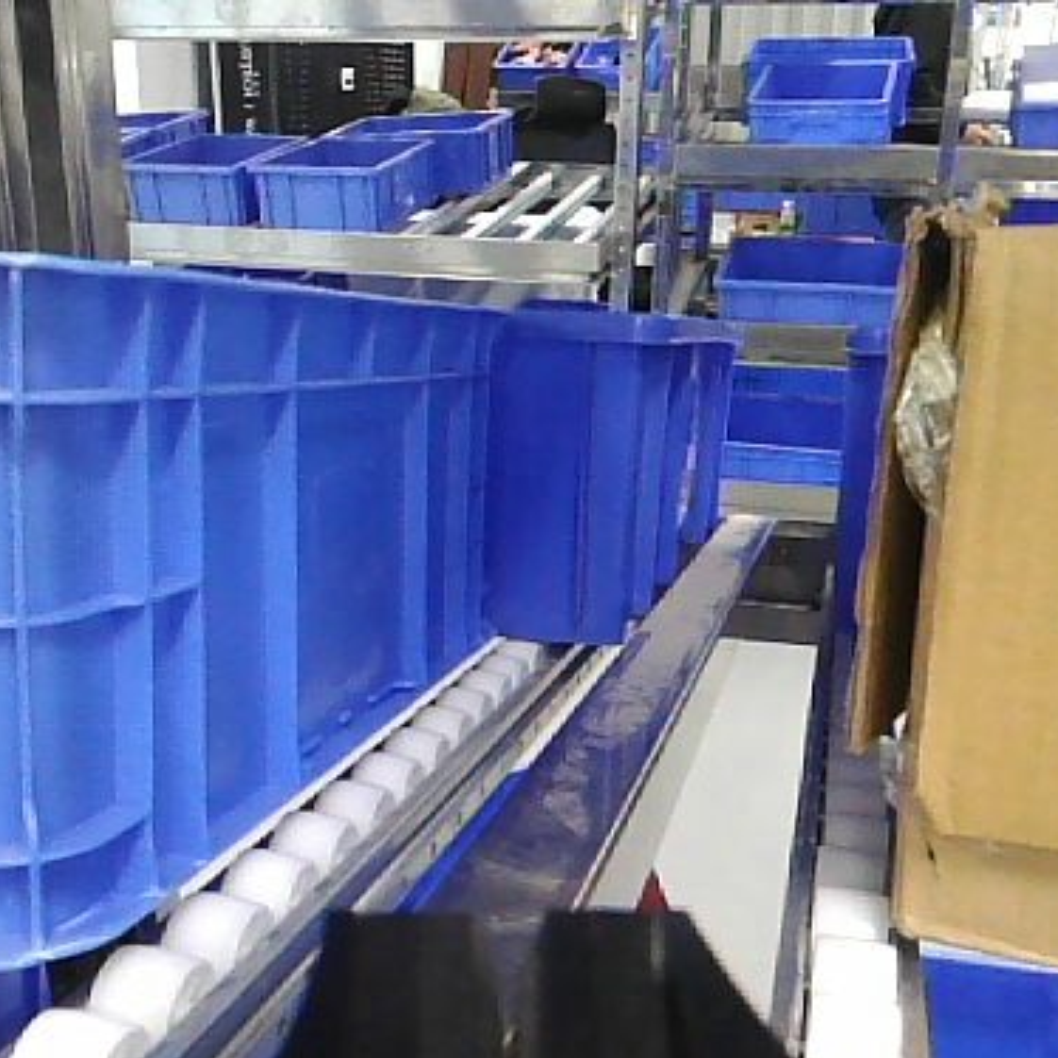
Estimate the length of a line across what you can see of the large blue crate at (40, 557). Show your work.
True size ≈ 17.8 cm
Opposite edges: (25, 963), (51, 262)
Size in the image = √((51 − 25)² + (963 − 262)²) = 701 px
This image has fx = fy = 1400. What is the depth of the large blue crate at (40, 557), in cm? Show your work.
Distance from the camera = focal length × true size / size in the image = 1400 × 17.8 / 701 = 35.5 cm
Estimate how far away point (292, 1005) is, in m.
0.450
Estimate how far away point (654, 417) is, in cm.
79.7
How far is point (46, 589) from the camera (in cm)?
36.0
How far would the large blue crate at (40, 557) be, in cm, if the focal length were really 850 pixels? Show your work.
Distance from the camera = focal length × true size / size in the image = 850 × 17.8 / 701 = 21.6 cm
